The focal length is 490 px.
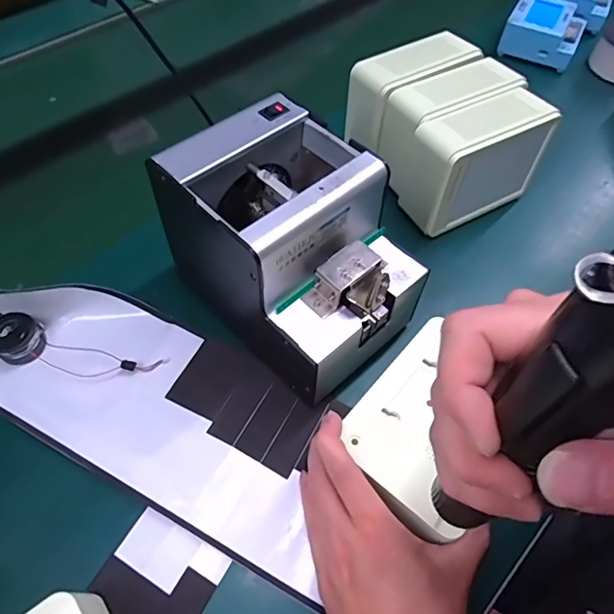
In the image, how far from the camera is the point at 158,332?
428 mm

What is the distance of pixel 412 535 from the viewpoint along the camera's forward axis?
11.54 inches

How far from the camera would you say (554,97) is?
0.69 metres

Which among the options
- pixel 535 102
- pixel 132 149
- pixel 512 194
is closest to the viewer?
pixel 535 102

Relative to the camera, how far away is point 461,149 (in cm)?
42.8

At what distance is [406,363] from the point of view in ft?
1.20

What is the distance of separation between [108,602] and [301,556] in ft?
0.43

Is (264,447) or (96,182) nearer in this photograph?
(264,447)

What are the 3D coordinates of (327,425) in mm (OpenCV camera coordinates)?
(14, 80, 326)

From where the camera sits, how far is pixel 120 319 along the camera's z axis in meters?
0.43

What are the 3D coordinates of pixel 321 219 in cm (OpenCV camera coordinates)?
(1.0, -5.9, 32.9)

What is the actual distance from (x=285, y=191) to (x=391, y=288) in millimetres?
107

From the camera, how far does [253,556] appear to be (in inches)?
13.14

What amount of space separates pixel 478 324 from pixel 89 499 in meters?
0.31

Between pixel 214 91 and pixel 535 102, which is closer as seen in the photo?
pixel 535 102

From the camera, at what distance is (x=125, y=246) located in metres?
0.46

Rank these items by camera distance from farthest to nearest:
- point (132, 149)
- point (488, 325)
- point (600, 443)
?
point (132, 149), point (488, 325), point (600, 443)

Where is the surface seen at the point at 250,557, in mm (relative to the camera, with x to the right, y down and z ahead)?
(-39, 173, 333)

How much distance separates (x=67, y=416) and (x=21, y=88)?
23.92 inches

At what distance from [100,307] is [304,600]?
0.963ft

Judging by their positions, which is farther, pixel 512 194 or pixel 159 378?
pixel 512 194

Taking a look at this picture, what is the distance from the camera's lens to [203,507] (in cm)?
34.5

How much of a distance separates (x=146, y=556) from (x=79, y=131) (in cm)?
51.5
